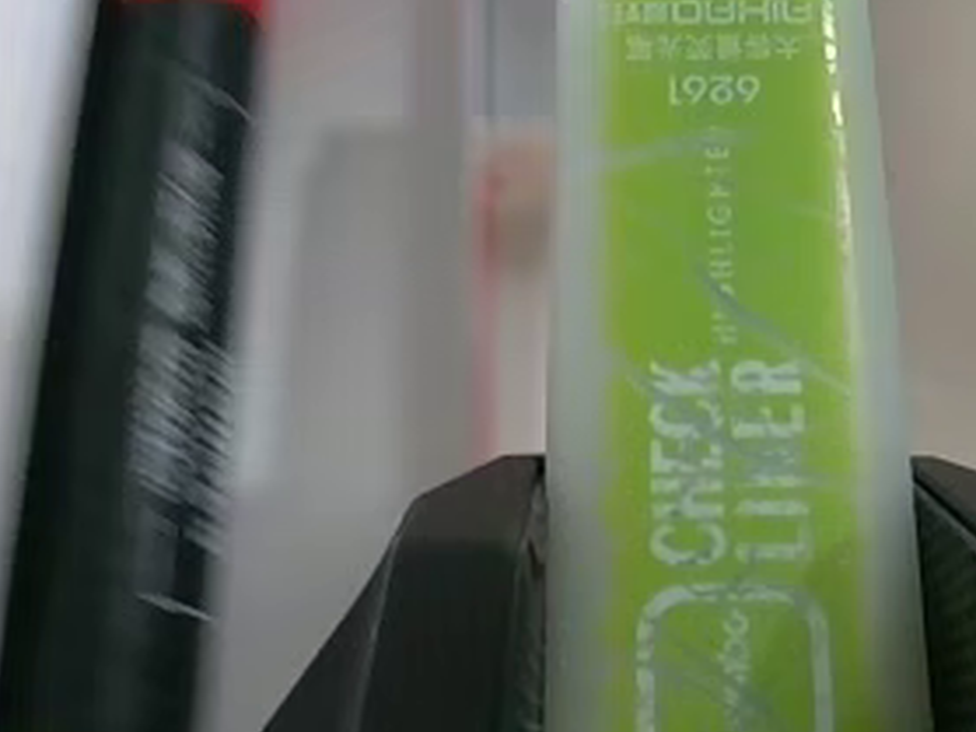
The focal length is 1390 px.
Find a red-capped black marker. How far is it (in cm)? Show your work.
Location: (131, 439)
Edges: (54, 317), (228, 335)
Size in pixels = √((228 − 54)² + (335 − 317)²) = 175 px
Actual size ≈ 2.1 cm
Depth = focal length × actual size ÷ size in pixels = 1390 × 2.1 ÷ 175 = 16.7 cm
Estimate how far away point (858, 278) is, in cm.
9.7
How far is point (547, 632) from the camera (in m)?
0.086
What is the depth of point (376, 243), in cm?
18.6
